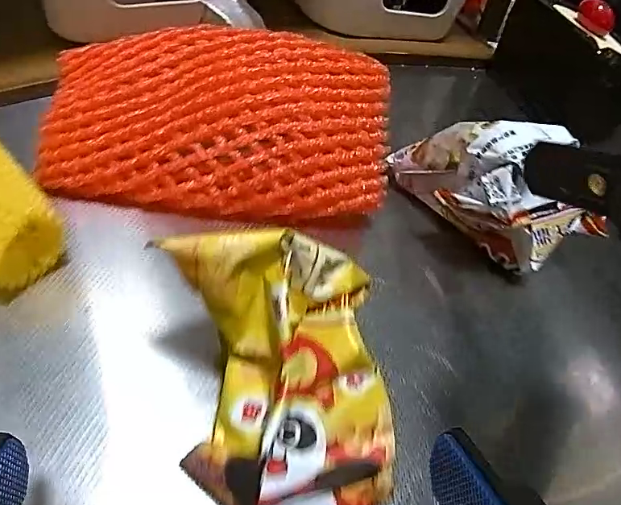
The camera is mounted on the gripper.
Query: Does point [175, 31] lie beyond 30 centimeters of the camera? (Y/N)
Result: N
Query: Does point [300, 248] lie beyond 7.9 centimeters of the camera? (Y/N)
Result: Y
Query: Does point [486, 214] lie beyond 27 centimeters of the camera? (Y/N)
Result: N
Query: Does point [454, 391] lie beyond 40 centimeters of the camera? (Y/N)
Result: N
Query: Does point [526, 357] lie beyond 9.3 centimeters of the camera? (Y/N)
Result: Y
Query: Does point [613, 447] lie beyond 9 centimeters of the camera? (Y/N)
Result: Y
